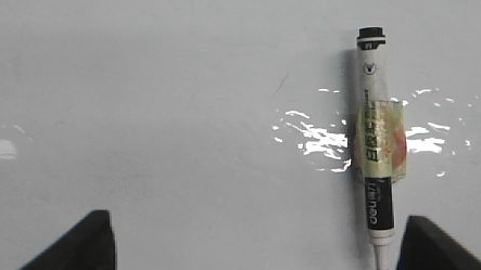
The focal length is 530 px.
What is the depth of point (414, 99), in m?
0.313
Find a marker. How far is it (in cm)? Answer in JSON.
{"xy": [376, 152], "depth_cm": 28.6}
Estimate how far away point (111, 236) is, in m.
0.106
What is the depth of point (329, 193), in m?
0.309
